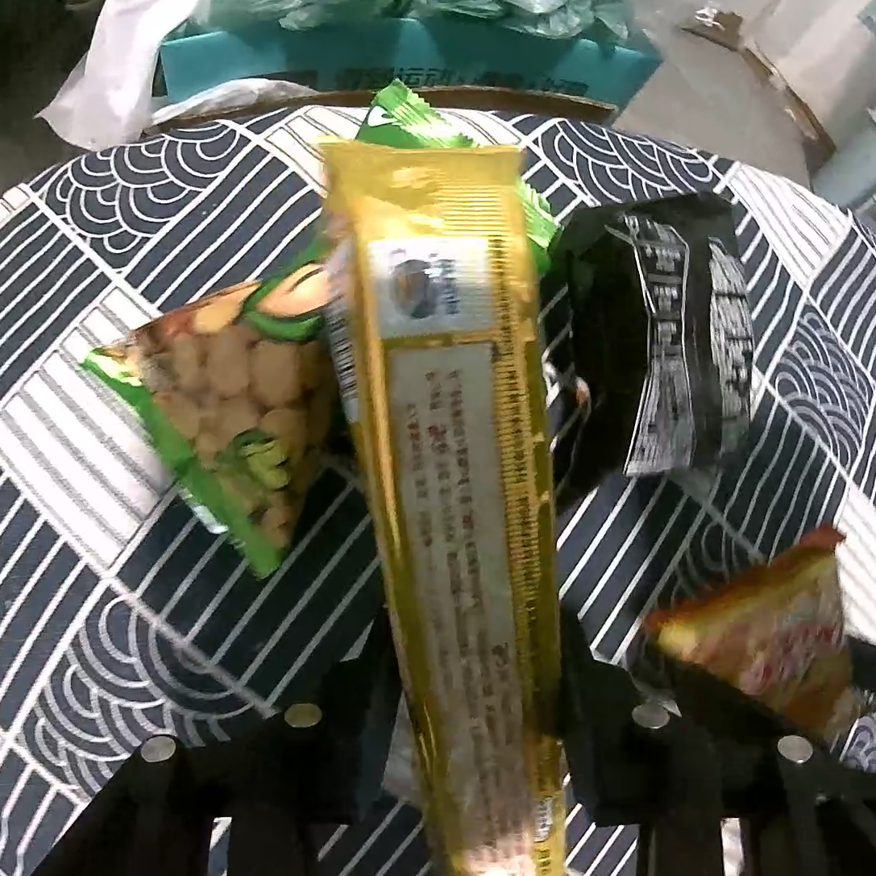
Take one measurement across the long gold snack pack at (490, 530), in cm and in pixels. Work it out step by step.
Real size ≈ 3.2 cm
Opposite edges: (376, 537), (553, 527)
Size in the image = √((553 - 376)² + (537 - 527)²) = 177 px
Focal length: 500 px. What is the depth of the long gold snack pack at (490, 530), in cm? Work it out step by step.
Depth = focal length × real size / size in the image = 500 × 3.2 / 177 = 9.0 cm
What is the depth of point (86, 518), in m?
0.117
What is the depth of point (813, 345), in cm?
20.0
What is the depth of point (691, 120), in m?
0.756
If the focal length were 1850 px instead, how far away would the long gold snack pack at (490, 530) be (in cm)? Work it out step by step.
Depth = focal length × real size / size in the image = 1850 × 3.2 / 177 = 33.4 cm
